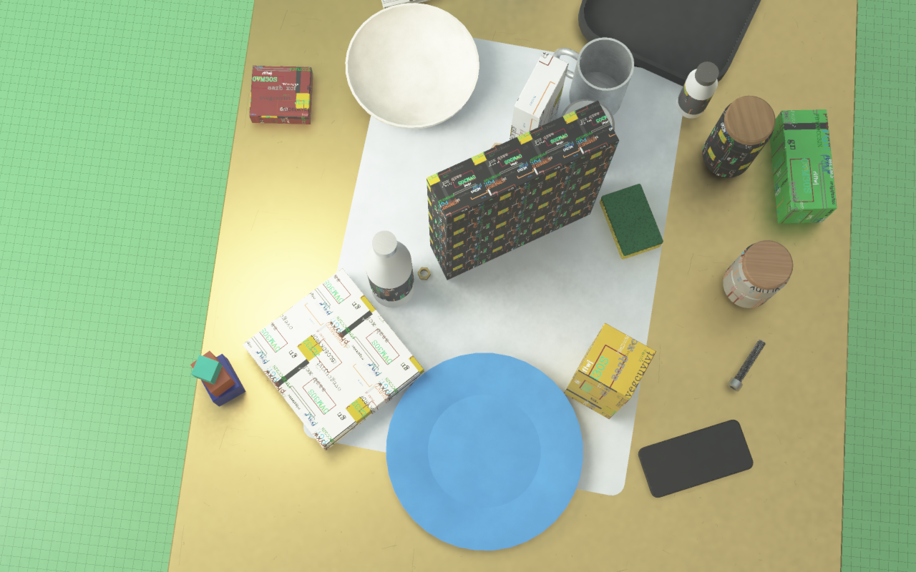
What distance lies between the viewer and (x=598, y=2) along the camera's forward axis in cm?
179.3

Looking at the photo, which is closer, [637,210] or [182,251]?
[637,210]

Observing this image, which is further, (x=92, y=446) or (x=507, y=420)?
(x=92, y=446)

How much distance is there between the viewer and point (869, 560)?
2296 millimetres

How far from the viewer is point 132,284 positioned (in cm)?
240.6

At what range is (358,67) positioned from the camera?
5.721 feet

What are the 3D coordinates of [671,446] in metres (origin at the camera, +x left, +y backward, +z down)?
(-0.286, -1.641, 0.215)

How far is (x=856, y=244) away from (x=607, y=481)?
3.454ft

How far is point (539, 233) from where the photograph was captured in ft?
5.535

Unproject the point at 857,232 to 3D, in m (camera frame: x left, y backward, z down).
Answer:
(-0.796, -2.443, -0.106)

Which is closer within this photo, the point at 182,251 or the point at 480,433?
the point at 480,433

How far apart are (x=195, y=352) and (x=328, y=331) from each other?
809mm

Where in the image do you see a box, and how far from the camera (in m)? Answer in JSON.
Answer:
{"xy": [281, 94], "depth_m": 1.730}

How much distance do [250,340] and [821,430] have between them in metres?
0.778

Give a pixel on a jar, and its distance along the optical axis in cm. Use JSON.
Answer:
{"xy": [758, 274], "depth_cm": 158.2}

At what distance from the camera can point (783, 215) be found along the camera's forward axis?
1.689 metres

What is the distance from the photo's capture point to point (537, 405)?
5.414 feet

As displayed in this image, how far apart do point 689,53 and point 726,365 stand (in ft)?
1.498

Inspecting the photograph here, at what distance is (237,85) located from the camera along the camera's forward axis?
8.214 feet
